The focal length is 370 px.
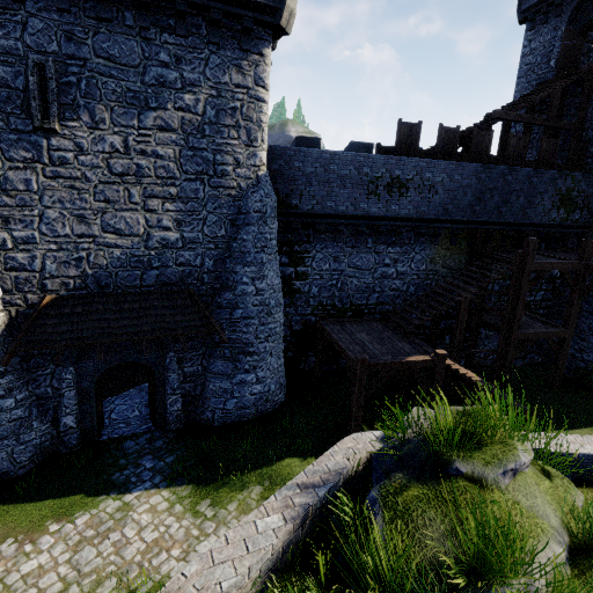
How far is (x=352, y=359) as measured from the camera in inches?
493

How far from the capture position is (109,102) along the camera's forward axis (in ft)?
33.7

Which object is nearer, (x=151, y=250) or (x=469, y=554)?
(x=469, y=554)

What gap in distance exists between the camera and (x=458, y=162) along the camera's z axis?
53.7ft

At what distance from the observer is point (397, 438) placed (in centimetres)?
536

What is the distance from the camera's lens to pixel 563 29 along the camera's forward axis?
20.3m

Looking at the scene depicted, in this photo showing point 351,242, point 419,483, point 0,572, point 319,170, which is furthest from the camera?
point 351,242

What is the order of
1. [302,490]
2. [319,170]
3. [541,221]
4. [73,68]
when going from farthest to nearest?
1. [541,221]
2. [319,170]
3. [73,68]
4. [302,490]

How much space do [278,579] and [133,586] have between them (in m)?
6.37

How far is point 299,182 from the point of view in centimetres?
1479

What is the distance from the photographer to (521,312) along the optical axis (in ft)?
51.7

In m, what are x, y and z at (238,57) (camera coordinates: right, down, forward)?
(-1.88, -7.71, 11.33)

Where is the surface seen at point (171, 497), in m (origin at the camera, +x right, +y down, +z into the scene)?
(-3.59, 5.72, 11.09)

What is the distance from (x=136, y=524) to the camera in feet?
33.3

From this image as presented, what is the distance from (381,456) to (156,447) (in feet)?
33.0

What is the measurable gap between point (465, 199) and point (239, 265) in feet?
36.5

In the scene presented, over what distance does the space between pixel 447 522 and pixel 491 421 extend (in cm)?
141

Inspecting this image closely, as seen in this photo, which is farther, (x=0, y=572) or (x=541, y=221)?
(x=541, y=221)

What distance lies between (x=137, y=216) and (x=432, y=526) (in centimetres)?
1097

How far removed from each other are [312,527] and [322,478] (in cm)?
59

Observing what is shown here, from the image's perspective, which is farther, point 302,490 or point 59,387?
point 59,387

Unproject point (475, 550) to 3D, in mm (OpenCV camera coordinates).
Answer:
(1753, 2470, 3859)

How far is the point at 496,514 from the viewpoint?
409cm
